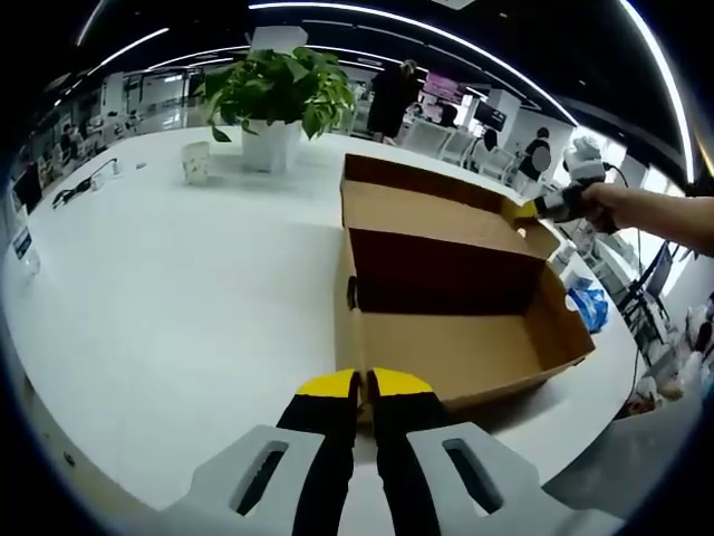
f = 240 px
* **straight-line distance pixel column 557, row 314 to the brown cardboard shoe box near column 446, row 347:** 7.0 in
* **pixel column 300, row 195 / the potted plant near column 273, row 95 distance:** 8.3 in
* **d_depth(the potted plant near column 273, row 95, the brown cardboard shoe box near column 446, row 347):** 3.6 in
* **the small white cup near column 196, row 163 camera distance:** 14.2 in
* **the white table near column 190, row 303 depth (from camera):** 8.1 in
